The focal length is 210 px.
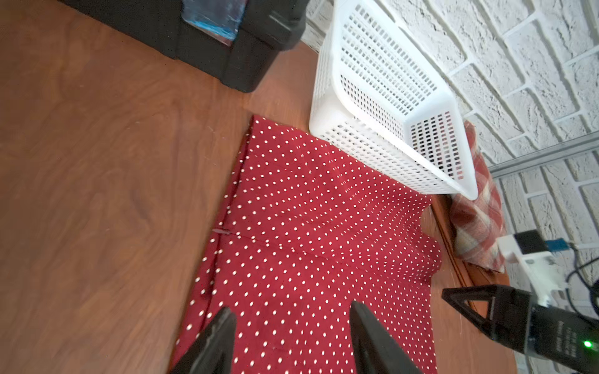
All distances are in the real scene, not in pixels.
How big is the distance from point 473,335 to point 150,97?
2.201 feet

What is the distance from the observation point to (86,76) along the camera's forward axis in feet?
0.66

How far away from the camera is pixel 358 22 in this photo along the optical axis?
1.179 ft

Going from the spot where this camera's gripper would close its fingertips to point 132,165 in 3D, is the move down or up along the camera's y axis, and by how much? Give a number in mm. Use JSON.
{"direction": "up", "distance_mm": 73}

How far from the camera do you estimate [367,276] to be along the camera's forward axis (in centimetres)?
31.6

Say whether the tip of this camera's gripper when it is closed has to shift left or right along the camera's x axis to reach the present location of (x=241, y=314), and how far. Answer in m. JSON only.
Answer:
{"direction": "left", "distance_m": 0.055}

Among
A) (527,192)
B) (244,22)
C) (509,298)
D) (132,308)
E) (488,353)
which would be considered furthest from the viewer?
(527,192)

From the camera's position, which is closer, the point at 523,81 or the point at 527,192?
the point at 523,81

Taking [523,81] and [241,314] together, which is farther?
[523,81]

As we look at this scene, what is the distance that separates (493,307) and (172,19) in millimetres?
506

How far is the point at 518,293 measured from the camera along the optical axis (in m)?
0.27

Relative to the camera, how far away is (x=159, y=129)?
22.2 centimetres

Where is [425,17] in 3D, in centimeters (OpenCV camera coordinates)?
(23.4, -29.2, 37.6)

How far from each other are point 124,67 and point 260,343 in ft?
1.00

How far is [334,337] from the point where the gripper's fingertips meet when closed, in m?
0.20

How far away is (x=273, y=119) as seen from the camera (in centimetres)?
31.1

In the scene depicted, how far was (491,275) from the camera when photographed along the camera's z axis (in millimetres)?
478

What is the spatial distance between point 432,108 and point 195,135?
1.641 ft

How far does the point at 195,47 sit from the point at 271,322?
297mm

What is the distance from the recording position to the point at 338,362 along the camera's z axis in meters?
0.25

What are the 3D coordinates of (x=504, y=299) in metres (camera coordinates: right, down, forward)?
(0.281, 0.136, 0.281)

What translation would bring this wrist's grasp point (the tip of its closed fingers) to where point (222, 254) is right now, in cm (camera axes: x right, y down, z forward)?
(-7.4, 1.1, 11.9)

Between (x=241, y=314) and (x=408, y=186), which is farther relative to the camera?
(x=408, y=186)

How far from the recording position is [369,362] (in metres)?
0.07

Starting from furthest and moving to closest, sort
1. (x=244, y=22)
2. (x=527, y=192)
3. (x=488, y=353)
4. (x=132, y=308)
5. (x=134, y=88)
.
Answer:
1. (x=527, y=192)
2. (x=488, y=353)
3. (x=134, y=88)
4. (x=244, y=22)
5. (x=132, y=308)

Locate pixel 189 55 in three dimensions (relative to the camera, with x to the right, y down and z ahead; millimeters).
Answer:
(-124, -150, 246)

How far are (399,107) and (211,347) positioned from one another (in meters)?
0.54
